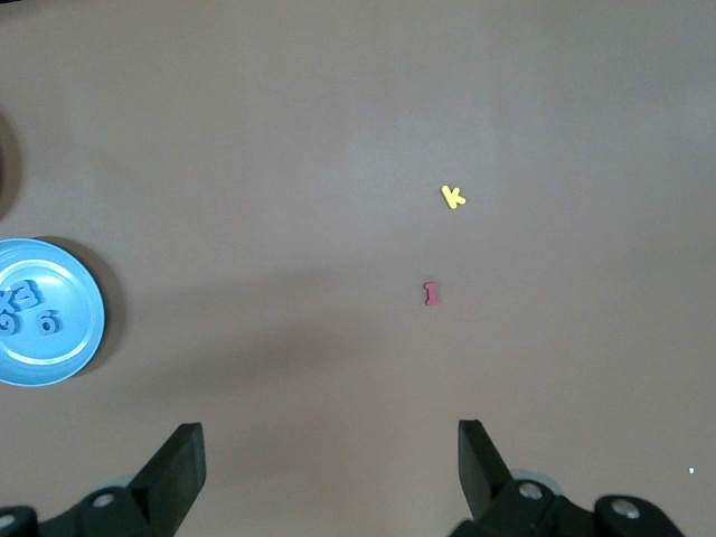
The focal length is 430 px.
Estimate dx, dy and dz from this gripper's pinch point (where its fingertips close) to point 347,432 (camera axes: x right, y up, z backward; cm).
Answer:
(-0.8, -17.4, -46.0)

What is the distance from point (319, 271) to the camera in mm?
593

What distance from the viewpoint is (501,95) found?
1.880 ft

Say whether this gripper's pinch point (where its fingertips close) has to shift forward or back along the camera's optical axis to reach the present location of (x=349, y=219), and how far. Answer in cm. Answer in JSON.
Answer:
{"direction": "forward", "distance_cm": 42.2}

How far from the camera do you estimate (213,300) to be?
59.2 cm

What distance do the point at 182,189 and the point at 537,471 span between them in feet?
2.13

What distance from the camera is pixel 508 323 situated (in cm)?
61.2

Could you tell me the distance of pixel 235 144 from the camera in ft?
1.86

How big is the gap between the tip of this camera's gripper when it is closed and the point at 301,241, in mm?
440

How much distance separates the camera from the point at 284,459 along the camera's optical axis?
2.050 ft

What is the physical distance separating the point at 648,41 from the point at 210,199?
619 mm

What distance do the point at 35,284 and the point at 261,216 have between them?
31.7cm

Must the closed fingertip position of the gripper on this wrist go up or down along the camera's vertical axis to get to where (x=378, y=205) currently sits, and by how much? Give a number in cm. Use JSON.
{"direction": "up", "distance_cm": 14.7}

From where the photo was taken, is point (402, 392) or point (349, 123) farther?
point (402, 392)

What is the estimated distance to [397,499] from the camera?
640 mm

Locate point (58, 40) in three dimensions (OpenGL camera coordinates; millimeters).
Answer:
(-382, 291, -544)

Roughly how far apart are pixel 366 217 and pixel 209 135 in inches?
9.13

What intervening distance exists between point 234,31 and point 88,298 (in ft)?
1.31

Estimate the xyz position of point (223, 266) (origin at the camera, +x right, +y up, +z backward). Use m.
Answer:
(-0.186, 0.005, -0.587)

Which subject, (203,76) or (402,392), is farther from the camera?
(402,392)

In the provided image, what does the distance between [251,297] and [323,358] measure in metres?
0.13

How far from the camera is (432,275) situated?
0.60 meters

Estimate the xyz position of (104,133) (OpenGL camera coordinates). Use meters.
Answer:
(-0.334, 0.178, -0.560)

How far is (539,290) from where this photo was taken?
608 millimetres
